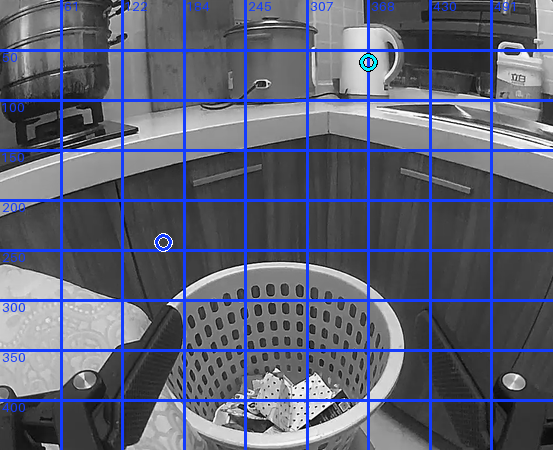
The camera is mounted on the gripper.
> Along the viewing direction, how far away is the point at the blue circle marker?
572 millimetres.
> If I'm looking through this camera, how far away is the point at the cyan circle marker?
875 millimetres.
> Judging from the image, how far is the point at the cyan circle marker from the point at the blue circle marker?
748 millimetres.
